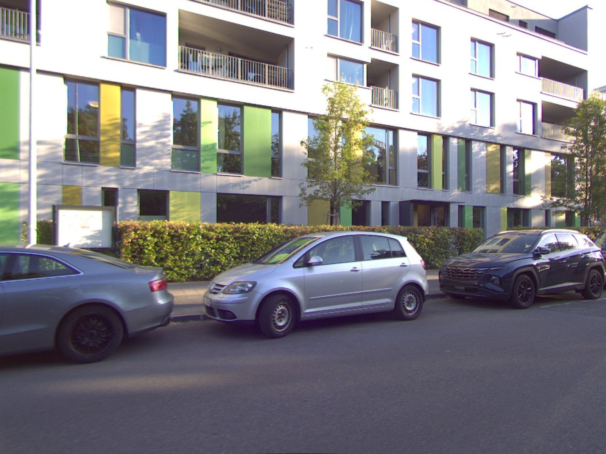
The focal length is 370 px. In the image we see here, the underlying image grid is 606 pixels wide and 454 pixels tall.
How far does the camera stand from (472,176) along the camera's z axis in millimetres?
21992

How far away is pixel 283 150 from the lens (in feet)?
55.0

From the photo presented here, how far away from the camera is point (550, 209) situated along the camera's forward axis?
23348mm

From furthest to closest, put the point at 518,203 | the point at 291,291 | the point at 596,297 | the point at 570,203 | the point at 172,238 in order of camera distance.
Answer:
the point at 570,203
the point at 518,203
the point at 172,238
the point at 596,297
the point at 291,291

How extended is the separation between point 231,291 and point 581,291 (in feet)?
27.8

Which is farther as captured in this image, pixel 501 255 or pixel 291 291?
pixel 501 255

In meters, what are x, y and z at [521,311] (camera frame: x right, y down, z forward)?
(4.23, 1.56, 7.18)

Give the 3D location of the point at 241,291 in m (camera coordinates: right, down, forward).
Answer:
(-0.90, 0.91, 5.46)

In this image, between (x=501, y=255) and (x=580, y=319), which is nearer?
(x=580, y=319)

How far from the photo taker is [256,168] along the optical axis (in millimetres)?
16178

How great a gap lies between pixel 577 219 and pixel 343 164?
17085 mm

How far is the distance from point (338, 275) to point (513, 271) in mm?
4069

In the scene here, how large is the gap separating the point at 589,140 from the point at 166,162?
23.2m

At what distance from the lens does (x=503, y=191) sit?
23250 millimetres

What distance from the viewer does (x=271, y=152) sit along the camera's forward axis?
19.6 meters

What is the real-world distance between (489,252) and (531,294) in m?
2.13

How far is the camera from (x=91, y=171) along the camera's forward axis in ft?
44.1

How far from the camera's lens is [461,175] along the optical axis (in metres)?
21.6

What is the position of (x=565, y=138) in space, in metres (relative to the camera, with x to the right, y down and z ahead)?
(16.64, -5.38, 23.64)

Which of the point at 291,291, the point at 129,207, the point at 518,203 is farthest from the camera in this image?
the point at 518,203

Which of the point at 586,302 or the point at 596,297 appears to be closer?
the point at 586,302

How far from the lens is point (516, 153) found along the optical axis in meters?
24.2

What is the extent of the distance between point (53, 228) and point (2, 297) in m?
6.48
